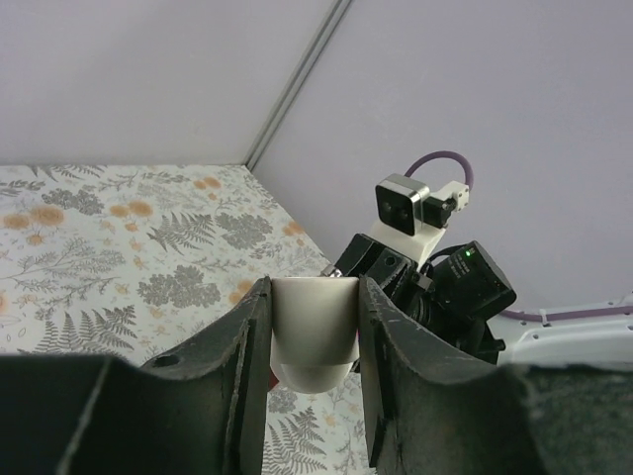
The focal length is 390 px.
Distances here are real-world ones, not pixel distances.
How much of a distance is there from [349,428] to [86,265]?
45.9 cm

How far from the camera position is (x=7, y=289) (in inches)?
18.19

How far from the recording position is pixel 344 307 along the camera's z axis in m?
0.136

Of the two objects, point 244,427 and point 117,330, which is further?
point 117,330

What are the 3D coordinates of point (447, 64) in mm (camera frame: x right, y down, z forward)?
(249, -346, 768)

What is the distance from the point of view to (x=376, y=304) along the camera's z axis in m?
0.117

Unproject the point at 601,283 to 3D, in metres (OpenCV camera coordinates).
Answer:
(0.508, 0.082, 0.697)

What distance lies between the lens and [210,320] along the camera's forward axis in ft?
1.965

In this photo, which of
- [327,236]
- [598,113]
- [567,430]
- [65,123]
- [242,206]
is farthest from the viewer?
[327,236]

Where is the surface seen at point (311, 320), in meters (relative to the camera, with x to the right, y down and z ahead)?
(-0.004, 0.028, 0.134)

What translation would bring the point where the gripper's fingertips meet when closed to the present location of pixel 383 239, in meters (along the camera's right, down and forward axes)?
(0.054, -0.018, 0.182)

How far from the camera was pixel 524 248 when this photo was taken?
753mm

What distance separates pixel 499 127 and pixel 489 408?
800mm

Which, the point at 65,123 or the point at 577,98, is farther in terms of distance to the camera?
the point at 577,98

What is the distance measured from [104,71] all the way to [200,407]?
69.7 cm

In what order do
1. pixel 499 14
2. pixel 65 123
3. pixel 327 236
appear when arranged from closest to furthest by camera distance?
pixel 65 123 < pixel 499 14 < pixel 327 236

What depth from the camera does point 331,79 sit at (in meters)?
0.901

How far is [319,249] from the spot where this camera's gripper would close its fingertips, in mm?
781

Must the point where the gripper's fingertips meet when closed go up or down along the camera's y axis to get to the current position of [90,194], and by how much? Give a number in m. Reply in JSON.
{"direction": "up", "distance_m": 0.094}

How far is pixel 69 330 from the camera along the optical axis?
1.539ft

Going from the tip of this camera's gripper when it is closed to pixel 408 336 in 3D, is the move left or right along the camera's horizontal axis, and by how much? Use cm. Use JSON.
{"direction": "right", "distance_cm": 2.2}

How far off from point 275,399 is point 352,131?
1.981ft

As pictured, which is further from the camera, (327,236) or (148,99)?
(327,236)

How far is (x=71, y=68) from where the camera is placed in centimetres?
56.3

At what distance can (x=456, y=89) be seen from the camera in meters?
0.767

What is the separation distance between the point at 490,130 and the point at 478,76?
0.345 ft

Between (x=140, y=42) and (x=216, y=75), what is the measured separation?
0.175 m
